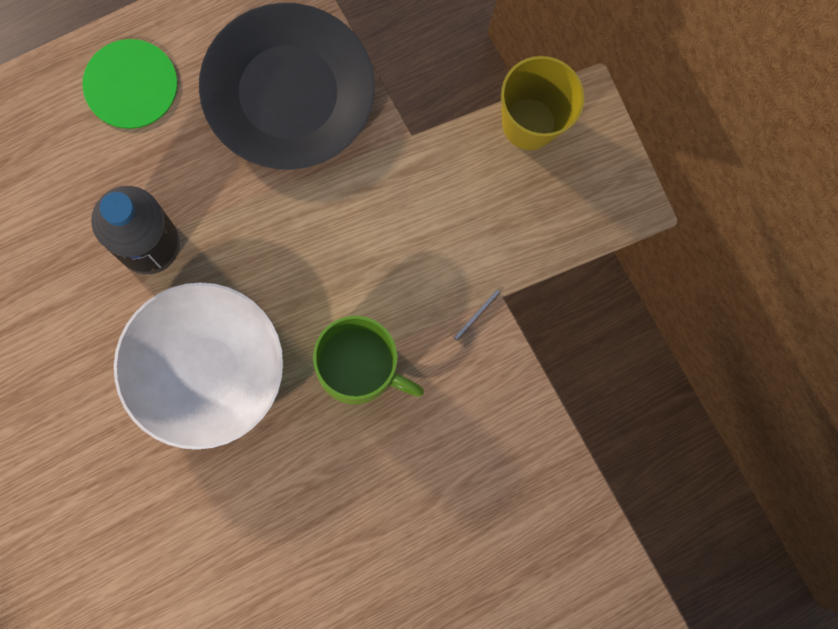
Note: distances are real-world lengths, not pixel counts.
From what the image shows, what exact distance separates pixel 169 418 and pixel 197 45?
1.373 feet

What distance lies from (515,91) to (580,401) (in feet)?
2.596

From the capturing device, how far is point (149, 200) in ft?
3.315

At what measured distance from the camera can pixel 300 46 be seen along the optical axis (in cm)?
115.9

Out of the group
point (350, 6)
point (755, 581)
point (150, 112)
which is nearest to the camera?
point (150, 112)

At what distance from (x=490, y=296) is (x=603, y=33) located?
0.518m

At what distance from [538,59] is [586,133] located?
121 millimetres

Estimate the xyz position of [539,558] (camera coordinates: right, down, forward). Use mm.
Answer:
(128, 259, 1091)

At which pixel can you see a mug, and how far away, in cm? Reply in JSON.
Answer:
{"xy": [358, 361], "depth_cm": 110.8}

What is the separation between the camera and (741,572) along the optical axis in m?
1.768

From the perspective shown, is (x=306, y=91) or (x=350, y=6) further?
(x=350, y=6)

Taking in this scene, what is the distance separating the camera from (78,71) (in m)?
1.143

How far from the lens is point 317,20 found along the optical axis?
1.150m

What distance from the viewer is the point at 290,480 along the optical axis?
1088 mm

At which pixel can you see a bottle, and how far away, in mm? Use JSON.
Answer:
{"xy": [135, 229], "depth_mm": 992}

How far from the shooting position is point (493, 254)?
1.139 metres

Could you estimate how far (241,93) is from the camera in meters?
1.146

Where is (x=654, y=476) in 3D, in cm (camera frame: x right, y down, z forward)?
(40.8, 28.0, 178.4)
